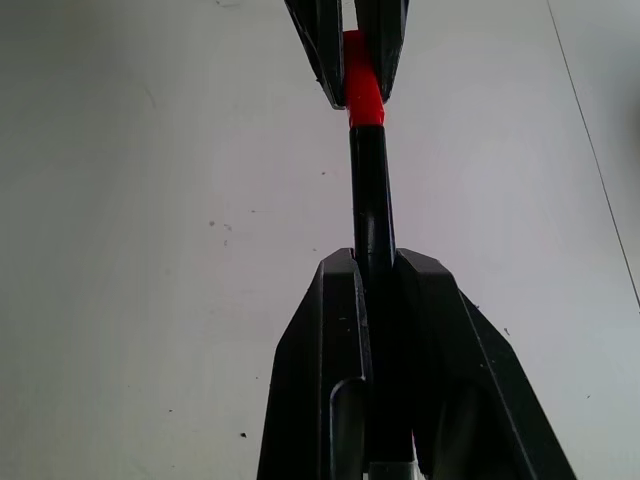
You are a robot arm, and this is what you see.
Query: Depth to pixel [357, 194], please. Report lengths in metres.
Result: 0.095 m.
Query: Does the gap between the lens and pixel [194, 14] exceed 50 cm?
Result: No.
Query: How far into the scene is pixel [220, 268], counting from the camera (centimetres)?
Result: 17.8 cm.
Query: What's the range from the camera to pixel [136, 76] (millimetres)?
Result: 197 mm.
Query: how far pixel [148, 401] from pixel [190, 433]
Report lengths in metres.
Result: 0.020 m.
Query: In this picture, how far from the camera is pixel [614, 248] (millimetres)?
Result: 271 mm.
